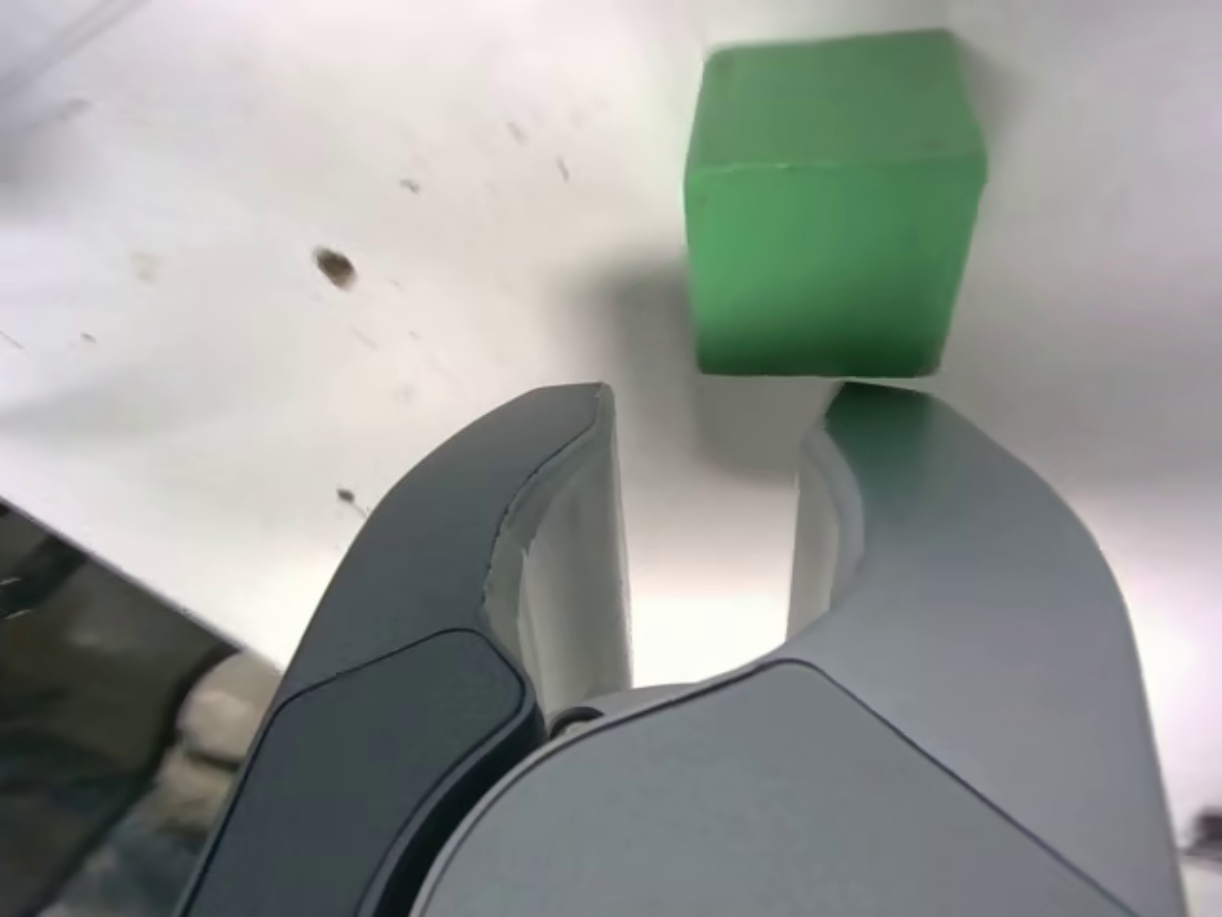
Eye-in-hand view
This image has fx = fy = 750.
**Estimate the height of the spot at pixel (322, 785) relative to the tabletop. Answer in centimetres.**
12.1 centimetres

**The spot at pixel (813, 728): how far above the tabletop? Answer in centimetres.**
11.2 centimetres

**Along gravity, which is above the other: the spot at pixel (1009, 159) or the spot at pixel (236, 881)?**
The spot at pixel (236, 881)

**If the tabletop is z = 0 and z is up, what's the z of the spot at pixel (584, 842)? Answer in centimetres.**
12.3 centimetres

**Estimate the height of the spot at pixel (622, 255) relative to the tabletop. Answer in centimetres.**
0.0 centimetres

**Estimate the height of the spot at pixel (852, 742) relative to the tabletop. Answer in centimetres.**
11.3 centimetres

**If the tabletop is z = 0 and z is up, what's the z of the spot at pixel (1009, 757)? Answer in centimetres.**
11.3 centimetres

